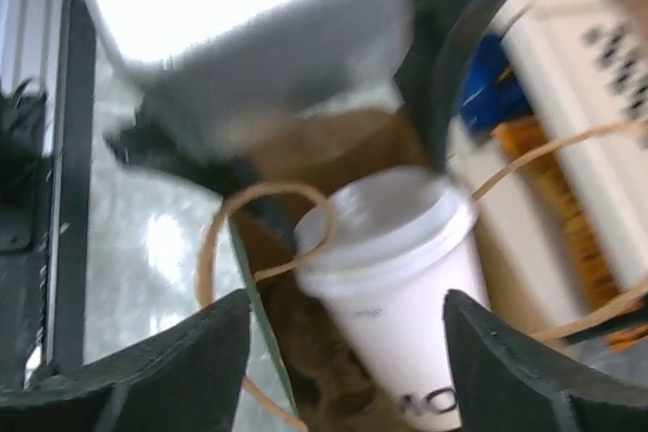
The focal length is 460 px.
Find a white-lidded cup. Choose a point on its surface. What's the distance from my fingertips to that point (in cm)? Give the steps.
Where the fingertips would meet: at (346, 301), depth ≈ 14.9 cm
White-lidded cup: at (403, 249), depth ≈ 18.9 cm
Ahead = object depth − fingertip depth = 18.9 − 14.9 = 4.0 cm
Right of the fingertips ≈ 2.2 cm
Down from the fingertips ≈ -1.6 cm
Total distance = √(ahead² + right² + down²) = √(4.0² + 2.2² + (-1.6)²) = 4.8 cm
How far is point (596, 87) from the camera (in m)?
0.34
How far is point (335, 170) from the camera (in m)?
0.28
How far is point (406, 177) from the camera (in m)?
0.23
